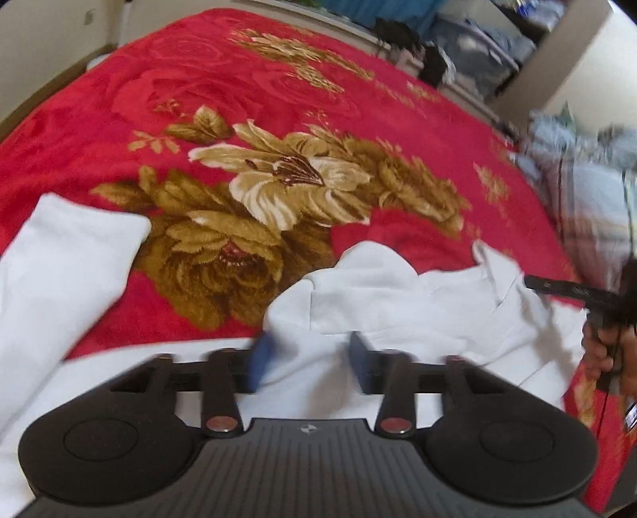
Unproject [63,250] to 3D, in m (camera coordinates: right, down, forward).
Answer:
(-0.164, -0.011, 0.145)

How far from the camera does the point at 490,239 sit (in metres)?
0.431

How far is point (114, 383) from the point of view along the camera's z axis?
0.227ft

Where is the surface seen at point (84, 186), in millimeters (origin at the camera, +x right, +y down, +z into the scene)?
(-186, -65, 185)

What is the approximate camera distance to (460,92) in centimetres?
155.4

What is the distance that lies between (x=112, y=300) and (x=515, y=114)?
2.389 m

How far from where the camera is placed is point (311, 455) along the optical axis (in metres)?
0.051

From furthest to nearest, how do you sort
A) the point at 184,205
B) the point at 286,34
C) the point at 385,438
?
the point at 286,34, the point at 184,205, the point at 385,438

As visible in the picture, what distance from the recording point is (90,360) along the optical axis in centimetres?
12.6

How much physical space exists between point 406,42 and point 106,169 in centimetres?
190.1

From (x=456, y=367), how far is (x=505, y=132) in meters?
2.226

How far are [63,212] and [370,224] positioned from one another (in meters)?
0.285

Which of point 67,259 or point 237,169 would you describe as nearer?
point 67,259

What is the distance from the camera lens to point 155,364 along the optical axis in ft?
0.275

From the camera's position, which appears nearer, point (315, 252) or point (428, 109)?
point (315, 252)

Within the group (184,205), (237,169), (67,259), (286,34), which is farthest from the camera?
(286,34)

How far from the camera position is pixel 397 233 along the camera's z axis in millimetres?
315

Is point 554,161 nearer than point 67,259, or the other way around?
point 67,259

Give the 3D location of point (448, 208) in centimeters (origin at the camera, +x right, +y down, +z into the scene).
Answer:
(21.3, -9.0, 41.8)

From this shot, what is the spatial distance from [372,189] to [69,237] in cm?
31.9

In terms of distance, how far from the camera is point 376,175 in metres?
0.376

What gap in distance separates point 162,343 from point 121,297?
0.041 metres

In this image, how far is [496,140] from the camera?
1.159m
